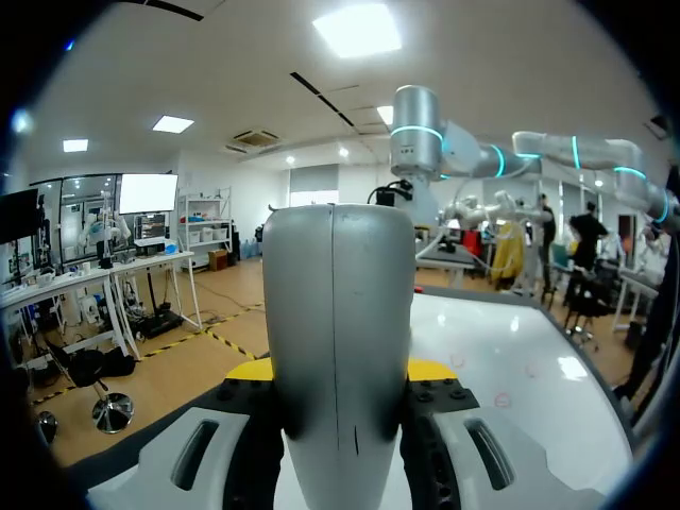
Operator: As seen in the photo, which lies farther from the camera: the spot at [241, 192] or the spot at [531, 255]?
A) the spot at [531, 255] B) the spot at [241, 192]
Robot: B
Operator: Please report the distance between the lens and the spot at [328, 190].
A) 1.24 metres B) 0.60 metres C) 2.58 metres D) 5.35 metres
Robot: D
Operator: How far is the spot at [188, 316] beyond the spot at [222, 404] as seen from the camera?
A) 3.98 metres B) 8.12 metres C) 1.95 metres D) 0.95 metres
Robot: C
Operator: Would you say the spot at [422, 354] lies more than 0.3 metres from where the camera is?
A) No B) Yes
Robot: B
